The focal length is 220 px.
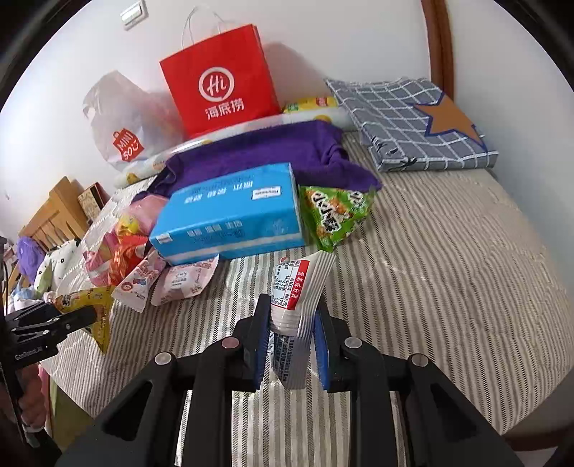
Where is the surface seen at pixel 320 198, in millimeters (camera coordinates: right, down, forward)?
(27, -43, 201)

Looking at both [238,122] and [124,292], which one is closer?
[124,292]

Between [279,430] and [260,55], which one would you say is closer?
[279,430]

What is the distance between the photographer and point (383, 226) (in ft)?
0.73

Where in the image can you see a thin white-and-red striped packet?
[300, 294]

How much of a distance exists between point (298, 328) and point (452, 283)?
0.16 m

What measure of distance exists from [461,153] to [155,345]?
1.625 feet

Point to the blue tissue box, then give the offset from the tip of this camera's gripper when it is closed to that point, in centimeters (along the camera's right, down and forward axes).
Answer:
(230,215), offset (-5.5, -6.2, 5.9)

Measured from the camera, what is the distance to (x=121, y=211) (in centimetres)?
39.6

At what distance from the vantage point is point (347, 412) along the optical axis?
0.12 metres

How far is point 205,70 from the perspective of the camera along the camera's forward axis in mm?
340

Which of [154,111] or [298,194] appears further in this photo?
[154,111]

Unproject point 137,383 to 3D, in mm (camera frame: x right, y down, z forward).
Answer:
(-48, 44, 46)

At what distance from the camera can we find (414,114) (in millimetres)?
334

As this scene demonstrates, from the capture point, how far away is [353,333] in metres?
0.16

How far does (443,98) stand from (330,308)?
49.8 cm

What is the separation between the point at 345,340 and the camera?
7.7cm

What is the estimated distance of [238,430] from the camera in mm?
118

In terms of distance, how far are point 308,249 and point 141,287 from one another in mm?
177
